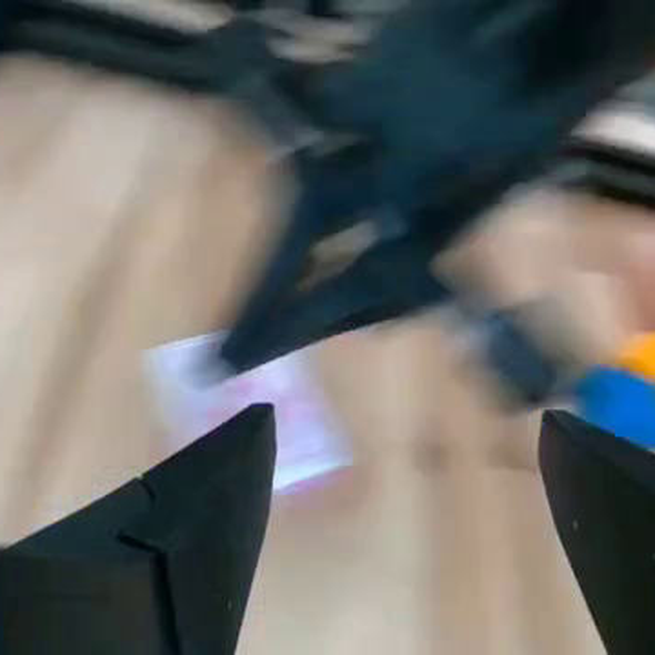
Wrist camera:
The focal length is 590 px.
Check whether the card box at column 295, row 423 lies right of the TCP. No
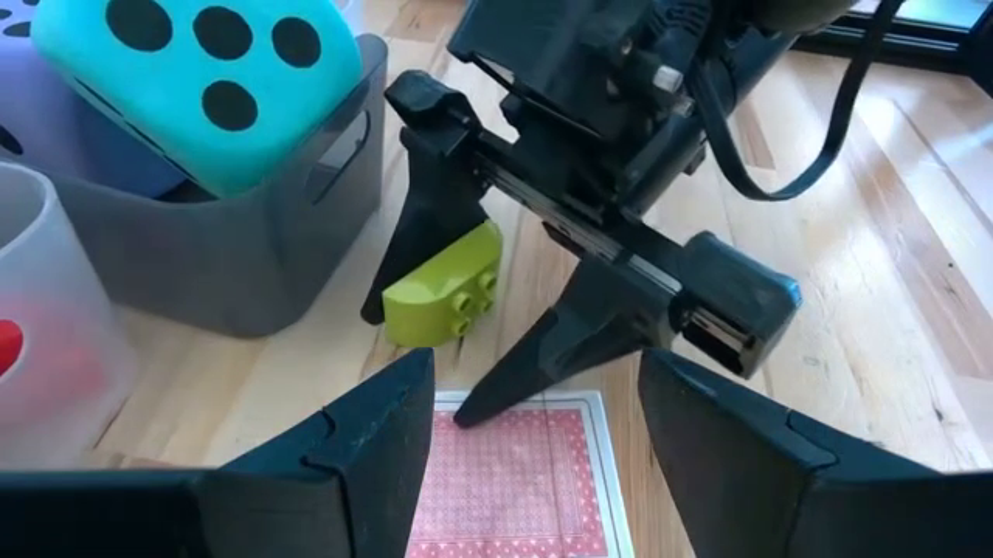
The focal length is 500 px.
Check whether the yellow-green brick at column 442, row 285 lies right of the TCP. No
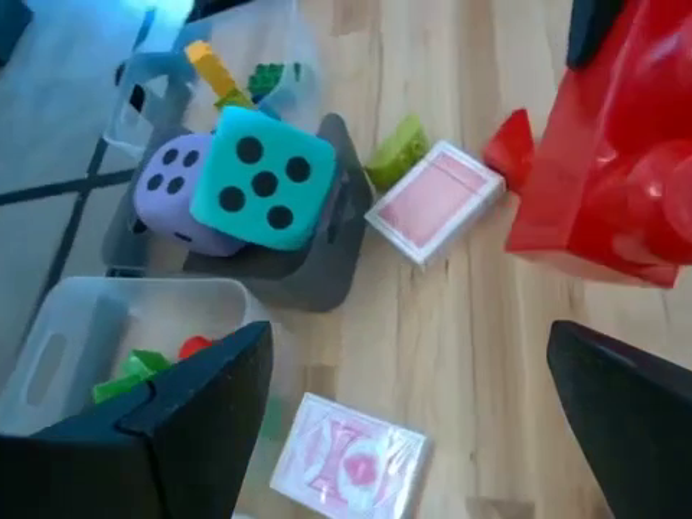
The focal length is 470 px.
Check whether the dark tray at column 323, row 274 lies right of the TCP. No
